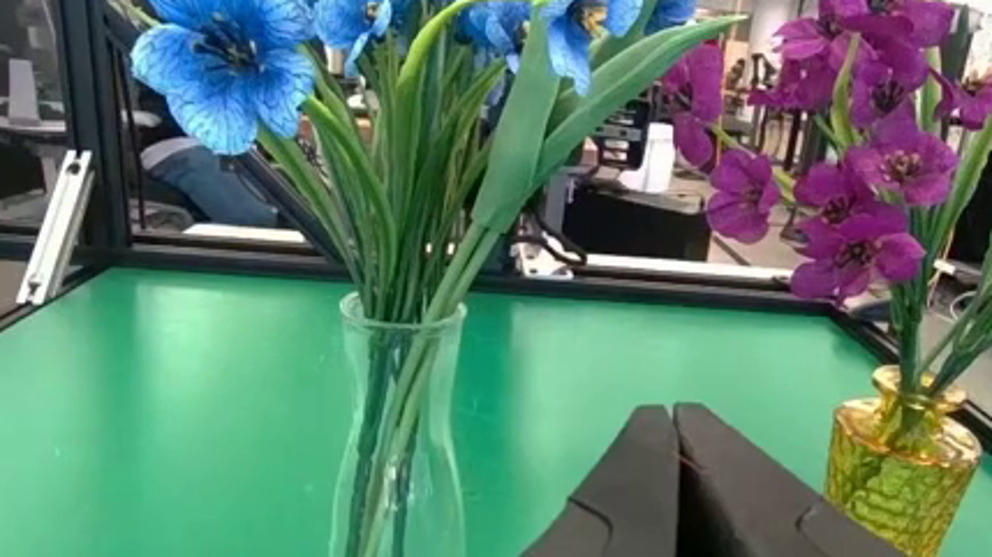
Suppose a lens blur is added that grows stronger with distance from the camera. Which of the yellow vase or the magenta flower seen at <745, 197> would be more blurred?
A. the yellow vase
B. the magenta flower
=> A. the yellow vase
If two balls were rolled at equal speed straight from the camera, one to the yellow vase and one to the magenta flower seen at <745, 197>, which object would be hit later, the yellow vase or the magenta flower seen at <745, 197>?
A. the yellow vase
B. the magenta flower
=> A. the yellow vase
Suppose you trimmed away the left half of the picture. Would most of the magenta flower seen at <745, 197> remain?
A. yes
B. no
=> A. yes
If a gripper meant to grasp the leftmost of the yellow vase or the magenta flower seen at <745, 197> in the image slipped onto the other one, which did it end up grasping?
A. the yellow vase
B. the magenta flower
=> A. the yellow vase
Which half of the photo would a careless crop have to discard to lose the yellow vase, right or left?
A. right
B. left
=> A. right
